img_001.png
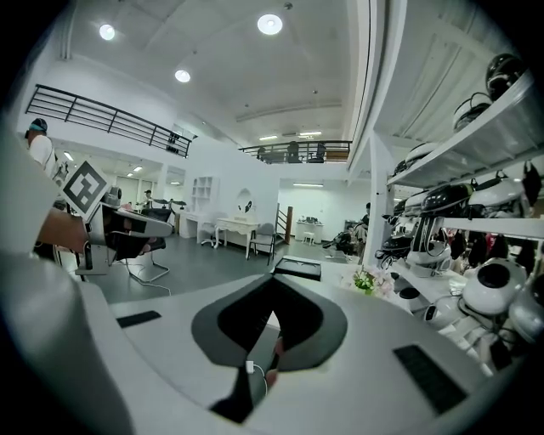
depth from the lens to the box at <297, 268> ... 0.66 m
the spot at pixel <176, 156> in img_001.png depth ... 4.06 m
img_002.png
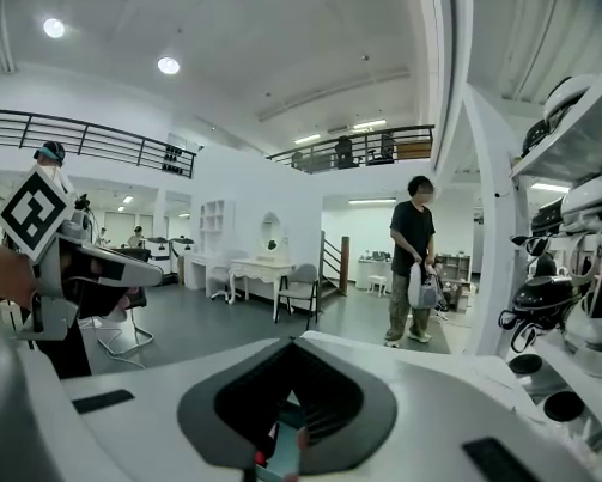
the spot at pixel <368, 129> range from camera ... 6.21 m
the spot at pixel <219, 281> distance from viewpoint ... 3.05 m
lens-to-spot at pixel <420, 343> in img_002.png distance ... 1.80 m
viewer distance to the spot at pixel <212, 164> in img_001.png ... 3.72 m
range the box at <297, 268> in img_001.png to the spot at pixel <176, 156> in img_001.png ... 5.75 m
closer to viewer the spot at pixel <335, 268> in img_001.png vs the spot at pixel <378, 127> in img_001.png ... The spot at pixel <335, 268> in img_001.png
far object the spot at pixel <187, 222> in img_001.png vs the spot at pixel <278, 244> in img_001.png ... The spot at pixel <278, 244> in img_001.png
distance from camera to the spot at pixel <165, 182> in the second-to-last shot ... 3.86 m
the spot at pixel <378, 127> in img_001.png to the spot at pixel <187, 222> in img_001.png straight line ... 4.73 m
